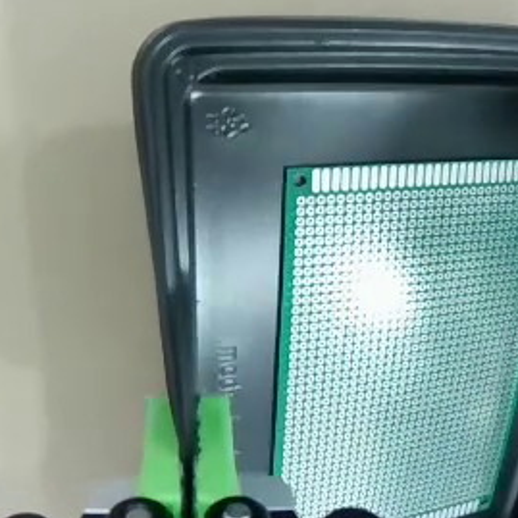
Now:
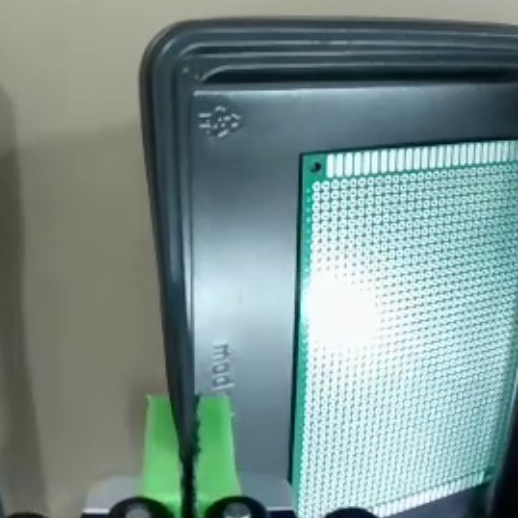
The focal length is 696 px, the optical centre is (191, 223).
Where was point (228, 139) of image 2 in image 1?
moved
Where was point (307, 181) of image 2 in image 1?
moved
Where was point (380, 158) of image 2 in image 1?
moved
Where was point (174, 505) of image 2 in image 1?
on the gripper
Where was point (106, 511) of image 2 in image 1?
on the gripper
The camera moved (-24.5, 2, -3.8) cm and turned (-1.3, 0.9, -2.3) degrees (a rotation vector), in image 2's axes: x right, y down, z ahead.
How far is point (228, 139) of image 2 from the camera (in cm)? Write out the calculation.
Same point in image 1: it moved, so can't triangulate
Estimated depth ≈ 14.2 cm
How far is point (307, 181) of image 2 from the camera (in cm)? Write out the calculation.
Same point in image 1: it moved, so can't triangulate
Estimated depth ≈ 15.0 cm
